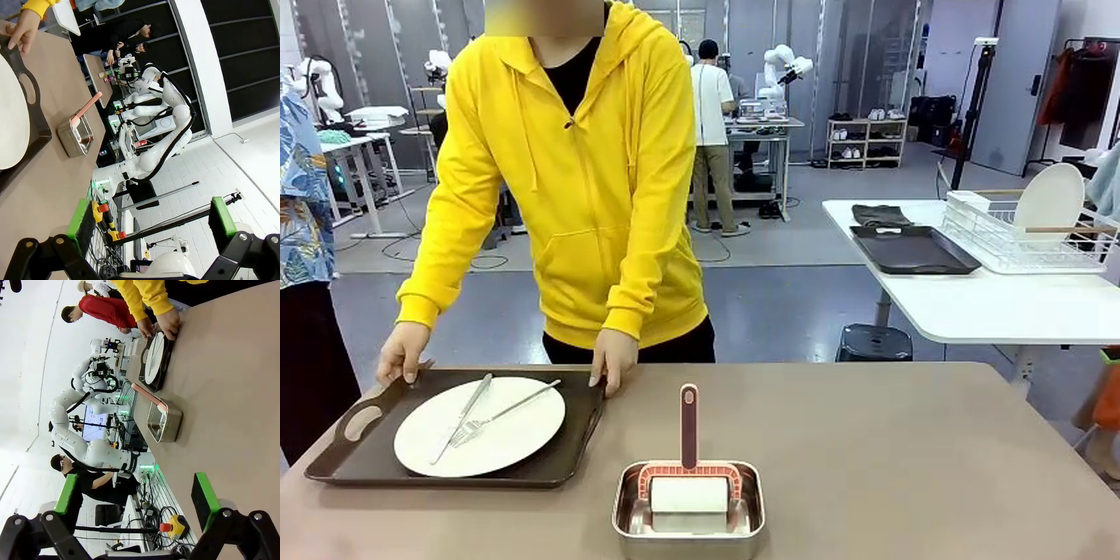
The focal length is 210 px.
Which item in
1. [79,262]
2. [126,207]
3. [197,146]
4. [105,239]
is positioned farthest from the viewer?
[197,146]

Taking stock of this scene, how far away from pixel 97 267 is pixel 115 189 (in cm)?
51.6

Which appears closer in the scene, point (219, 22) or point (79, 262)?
point (79, 262)

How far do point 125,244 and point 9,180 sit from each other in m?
1.026

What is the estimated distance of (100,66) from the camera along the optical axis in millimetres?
2715

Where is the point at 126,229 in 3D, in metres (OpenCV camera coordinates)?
(-0.090, 0.587, 1.309)

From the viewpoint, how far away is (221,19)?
439.1 centimetres

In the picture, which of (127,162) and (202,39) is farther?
(202,39)

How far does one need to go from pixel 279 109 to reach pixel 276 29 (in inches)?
92.05

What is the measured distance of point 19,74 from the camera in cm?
45.7

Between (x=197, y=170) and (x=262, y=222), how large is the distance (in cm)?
193.0

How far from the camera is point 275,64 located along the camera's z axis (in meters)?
4.831

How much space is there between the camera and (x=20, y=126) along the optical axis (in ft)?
1.289

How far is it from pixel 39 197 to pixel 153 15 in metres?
5.134

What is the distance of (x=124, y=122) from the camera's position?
243.0cm

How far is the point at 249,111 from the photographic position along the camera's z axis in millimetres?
5285

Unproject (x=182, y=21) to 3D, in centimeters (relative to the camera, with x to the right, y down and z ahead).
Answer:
(95.1, -275.5, 432.2)

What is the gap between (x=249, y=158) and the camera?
12.733ft

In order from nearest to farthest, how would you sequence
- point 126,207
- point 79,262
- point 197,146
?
point 79,262 < point 126,207 < point 197,146

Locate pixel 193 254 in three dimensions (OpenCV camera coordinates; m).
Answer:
(0.718, 1.561, 2.551)

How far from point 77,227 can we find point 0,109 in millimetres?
352

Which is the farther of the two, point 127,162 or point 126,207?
point 126,207

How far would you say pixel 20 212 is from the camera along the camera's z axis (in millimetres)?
331
